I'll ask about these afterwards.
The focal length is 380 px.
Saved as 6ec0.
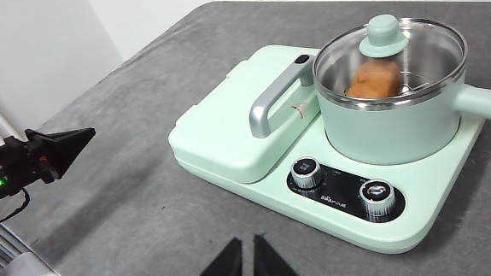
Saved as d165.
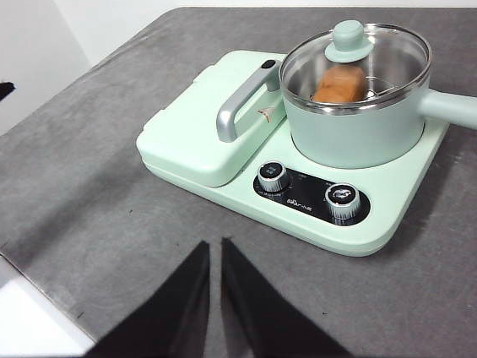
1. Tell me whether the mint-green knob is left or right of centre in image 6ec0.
Right
